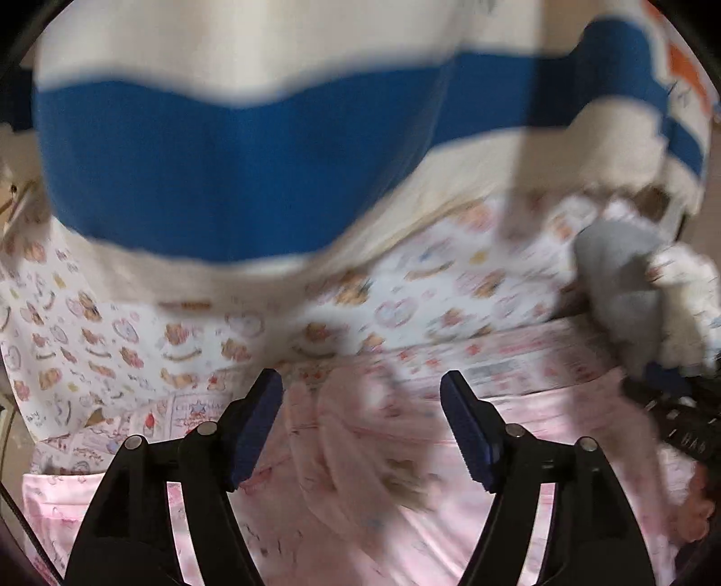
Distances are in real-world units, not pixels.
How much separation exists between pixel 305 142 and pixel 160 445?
11.3cm

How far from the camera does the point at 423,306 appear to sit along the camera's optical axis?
0.248 m

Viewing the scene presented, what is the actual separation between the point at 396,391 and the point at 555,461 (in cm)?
13.9

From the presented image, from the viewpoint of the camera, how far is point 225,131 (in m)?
0.073

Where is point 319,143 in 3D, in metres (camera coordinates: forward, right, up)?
(0.082, -0.013, 0.053)

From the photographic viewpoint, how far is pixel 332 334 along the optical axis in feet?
0.789

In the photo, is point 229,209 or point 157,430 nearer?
point 229,209

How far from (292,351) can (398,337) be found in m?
0.101

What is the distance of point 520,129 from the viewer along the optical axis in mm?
143

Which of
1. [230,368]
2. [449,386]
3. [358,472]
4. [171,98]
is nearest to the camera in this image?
[171,98]

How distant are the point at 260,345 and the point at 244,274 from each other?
0.151 m

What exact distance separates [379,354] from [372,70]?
0.194 meters

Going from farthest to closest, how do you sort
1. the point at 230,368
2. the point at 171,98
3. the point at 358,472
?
1. the point at 230,368
2. the point at 358,472
3. the point at 171,98

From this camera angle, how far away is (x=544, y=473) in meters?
0.056

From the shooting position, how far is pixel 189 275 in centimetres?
9.6

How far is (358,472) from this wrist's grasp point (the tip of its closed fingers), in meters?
0.070

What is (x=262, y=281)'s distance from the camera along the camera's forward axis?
0.367 ft

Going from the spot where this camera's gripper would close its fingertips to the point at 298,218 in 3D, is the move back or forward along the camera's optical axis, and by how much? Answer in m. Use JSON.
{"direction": "back", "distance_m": 0.036}

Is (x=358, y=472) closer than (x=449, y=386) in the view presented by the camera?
No

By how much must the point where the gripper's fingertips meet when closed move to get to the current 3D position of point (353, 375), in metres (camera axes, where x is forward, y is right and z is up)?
(0.070, -0.004, -0.022)

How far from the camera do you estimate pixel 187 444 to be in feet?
0.205

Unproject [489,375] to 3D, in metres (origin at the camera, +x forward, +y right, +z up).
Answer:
(0.207, 0.109, -0.063)

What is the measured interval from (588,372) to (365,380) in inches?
9.10

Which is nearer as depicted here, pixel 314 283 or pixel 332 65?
pixel 332 65

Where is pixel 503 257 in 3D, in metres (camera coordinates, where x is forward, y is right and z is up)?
(0.218, 0.126, 0.036)

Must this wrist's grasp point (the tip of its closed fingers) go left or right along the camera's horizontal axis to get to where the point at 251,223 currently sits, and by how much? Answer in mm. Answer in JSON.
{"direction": "left", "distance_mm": 37}

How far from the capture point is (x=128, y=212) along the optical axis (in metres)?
0.071
